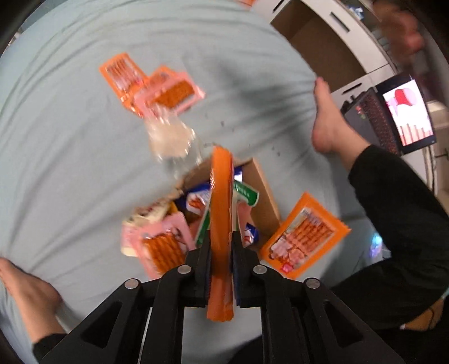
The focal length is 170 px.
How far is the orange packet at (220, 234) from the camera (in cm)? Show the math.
Real span ≈ 1.2 cm
Opposite edges: (210, 234), (231, 234)
Apparent span = 231 − 210 = 21 px
Distance = focal length × real span ÷ apparent span = 170 × 1.2 ÷ 21 = 9.7 cm
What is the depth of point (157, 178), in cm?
23.3
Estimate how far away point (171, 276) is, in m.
0.069
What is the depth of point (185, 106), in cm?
25.0
